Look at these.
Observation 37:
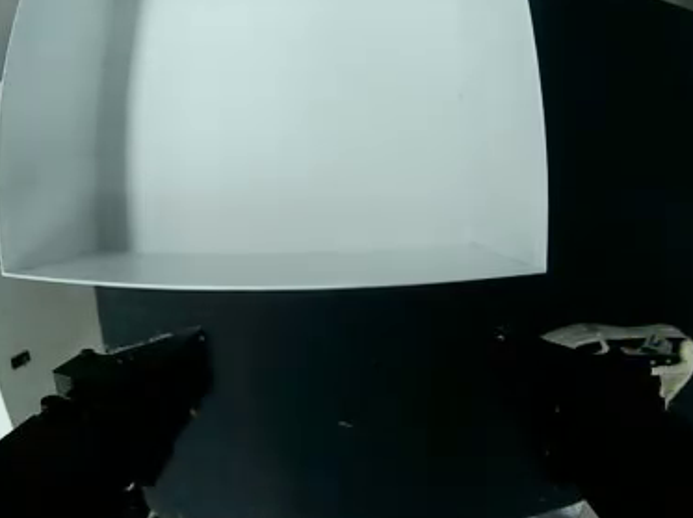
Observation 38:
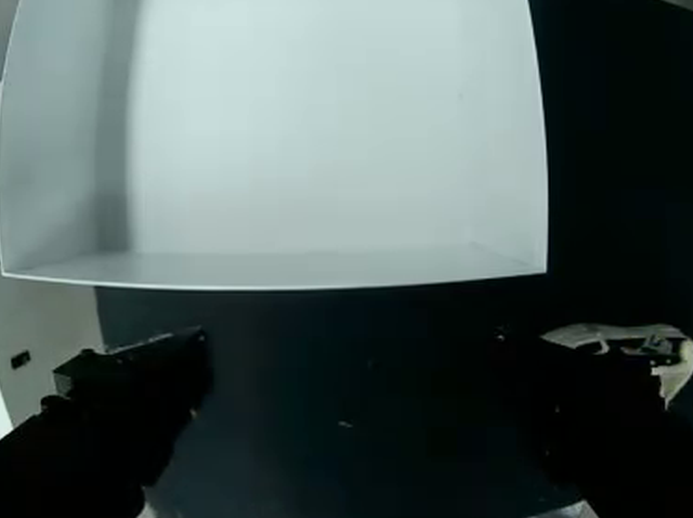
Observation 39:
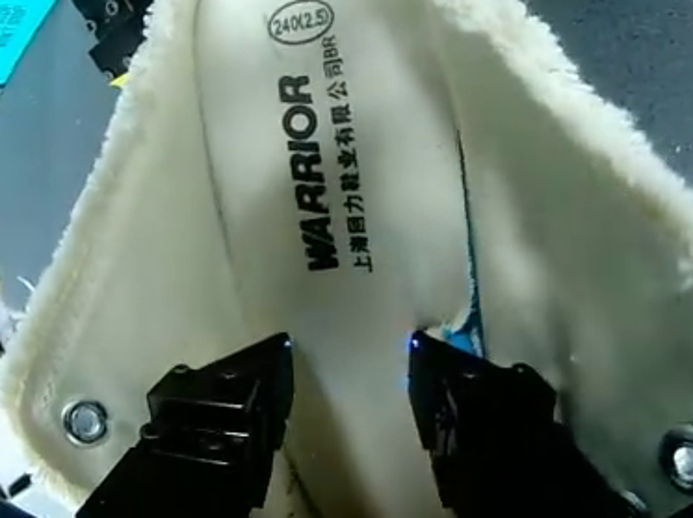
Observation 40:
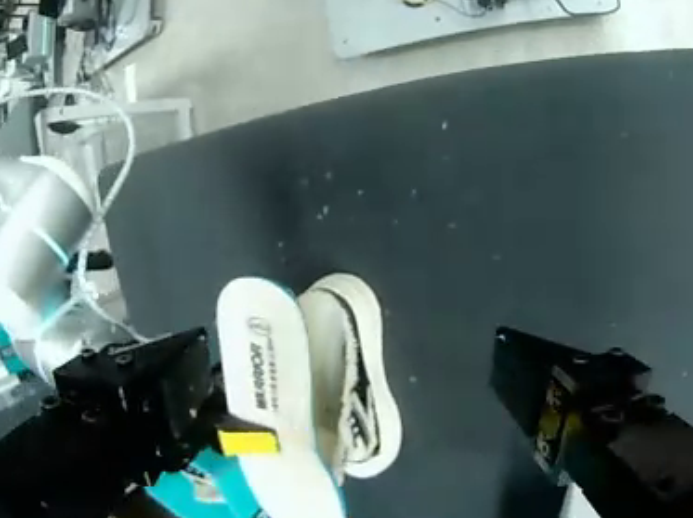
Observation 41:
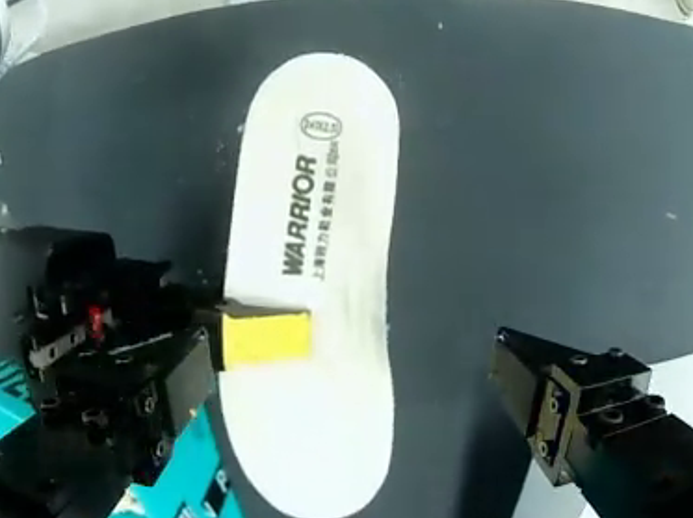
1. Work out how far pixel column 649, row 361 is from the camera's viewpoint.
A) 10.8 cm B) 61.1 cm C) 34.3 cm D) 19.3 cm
C
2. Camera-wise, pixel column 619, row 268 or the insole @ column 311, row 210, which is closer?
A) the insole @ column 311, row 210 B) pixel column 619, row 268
A
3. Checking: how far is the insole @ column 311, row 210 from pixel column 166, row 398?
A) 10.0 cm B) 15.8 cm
A
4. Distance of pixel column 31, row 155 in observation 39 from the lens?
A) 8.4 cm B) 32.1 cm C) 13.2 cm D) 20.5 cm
D
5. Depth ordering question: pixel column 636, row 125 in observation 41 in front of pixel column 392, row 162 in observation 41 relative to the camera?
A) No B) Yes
A
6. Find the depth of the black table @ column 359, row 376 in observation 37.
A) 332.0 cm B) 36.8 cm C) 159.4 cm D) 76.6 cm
B
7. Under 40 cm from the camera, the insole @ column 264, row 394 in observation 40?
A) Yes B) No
A
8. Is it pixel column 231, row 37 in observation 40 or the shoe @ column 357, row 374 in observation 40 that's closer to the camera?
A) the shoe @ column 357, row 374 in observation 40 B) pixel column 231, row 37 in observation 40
A
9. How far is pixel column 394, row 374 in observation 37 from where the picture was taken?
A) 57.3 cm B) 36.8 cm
B
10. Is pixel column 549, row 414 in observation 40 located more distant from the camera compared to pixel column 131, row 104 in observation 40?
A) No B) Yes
A
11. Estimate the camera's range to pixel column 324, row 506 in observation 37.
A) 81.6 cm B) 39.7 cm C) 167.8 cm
B
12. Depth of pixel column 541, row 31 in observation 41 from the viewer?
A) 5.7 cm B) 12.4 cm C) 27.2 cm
C
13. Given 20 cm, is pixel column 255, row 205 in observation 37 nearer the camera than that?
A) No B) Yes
A
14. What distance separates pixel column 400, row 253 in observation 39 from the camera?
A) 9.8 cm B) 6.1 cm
A
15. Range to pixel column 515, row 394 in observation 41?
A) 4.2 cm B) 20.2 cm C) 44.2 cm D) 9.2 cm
D
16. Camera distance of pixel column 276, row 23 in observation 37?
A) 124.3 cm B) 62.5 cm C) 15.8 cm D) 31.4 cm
D
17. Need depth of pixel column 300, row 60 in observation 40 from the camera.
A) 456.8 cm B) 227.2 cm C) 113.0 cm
C
